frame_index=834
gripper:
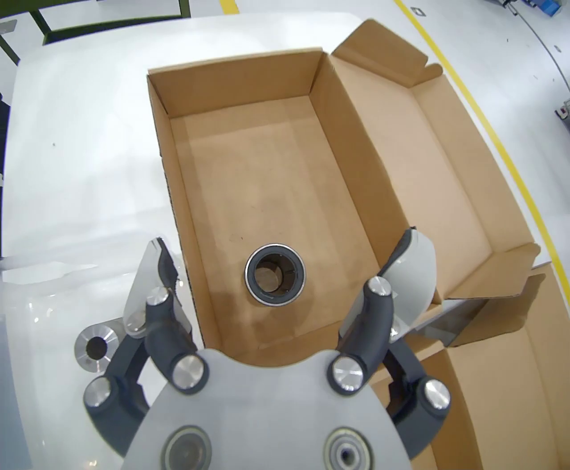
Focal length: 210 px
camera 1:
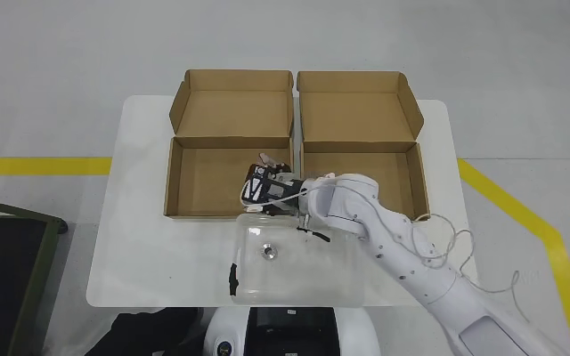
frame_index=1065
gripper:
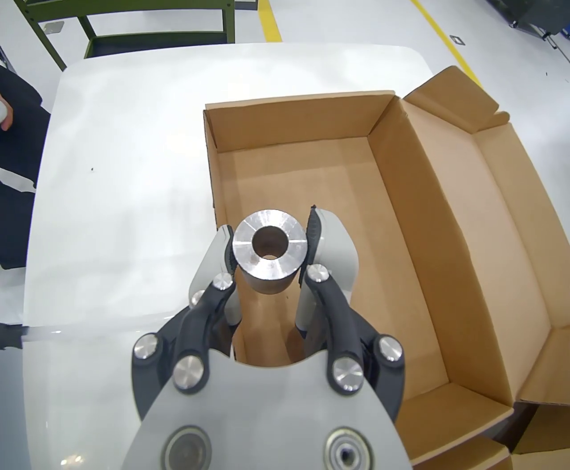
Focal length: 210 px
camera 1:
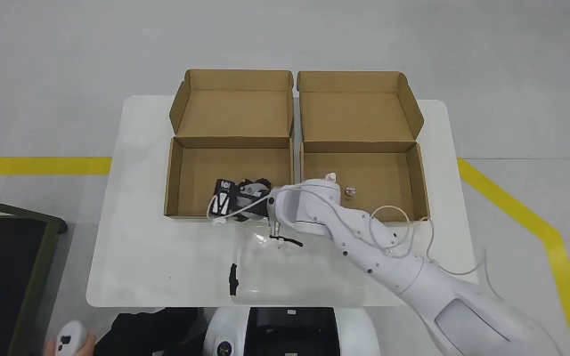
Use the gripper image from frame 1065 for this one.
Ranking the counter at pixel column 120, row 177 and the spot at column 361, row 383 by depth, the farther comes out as the counter at pixel column 120, row 177.
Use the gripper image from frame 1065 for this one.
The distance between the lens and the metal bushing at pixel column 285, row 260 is 11 cm.
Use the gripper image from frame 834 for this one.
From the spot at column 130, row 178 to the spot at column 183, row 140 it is 8 cm.
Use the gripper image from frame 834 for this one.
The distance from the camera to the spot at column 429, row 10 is 150 cm.
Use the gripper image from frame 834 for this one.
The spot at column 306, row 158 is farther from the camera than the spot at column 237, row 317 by 6 cm.
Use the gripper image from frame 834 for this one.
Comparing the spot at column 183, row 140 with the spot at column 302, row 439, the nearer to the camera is the spot at column 302, row 439.
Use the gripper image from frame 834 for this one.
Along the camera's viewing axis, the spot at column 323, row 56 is 26 cm out.
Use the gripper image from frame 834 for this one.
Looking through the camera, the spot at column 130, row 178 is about 25 cm away.
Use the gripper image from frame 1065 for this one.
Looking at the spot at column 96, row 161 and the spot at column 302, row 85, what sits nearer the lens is the spot at column 96, row 161.
